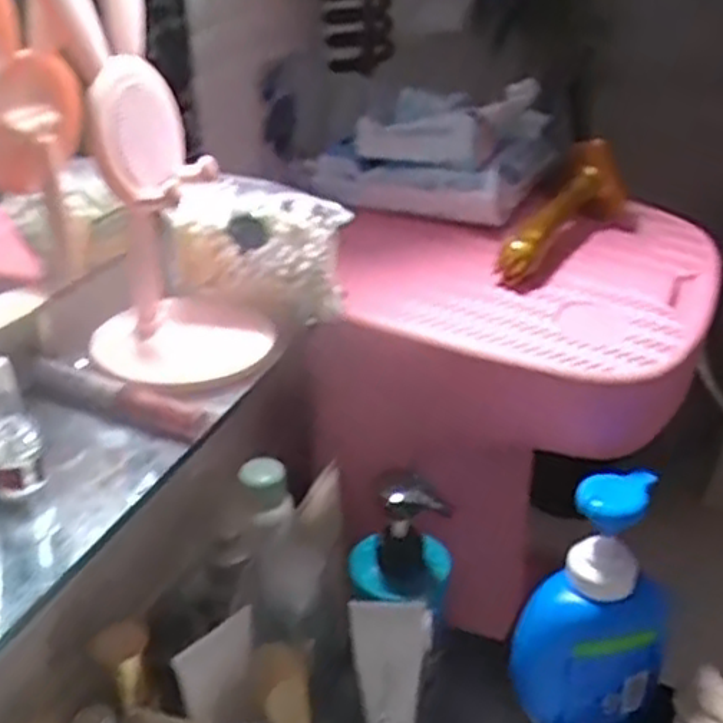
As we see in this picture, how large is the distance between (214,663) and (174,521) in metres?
0.127

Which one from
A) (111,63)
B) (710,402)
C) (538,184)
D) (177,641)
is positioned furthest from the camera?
(710,402)

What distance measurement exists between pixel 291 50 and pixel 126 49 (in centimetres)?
25.7

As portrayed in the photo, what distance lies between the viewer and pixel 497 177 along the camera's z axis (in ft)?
2.250

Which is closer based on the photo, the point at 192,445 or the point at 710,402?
the point at 192,445

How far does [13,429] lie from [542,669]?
0.418 m

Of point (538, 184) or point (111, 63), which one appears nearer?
point (111, 63)

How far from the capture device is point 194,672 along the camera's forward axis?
560mm

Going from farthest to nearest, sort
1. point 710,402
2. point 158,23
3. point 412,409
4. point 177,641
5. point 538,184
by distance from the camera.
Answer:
point 710,402 > point 538,184 > point 412,409 > point 177,641 > point 158,23

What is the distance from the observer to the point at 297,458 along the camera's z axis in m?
0.949

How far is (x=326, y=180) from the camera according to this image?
0.733 metres

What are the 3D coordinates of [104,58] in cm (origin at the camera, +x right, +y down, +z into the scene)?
(-12.3, -14.5, 43.1)

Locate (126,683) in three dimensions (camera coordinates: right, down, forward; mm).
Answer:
(-147, 202, 562)

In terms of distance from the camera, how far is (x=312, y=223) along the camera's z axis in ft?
1.685

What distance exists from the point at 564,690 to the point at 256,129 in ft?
1.596

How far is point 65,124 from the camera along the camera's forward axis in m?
0.490

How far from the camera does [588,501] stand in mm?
587

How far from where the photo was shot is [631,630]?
24.07 inches

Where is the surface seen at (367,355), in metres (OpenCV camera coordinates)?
(0.005, -0.005, 0.647)

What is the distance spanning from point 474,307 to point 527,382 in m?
0.067

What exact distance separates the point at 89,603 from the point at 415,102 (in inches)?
19.69

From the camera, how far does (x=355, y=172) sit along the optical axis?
0.721 metres

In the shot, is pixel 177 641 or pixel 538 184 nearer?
pixel 177 641
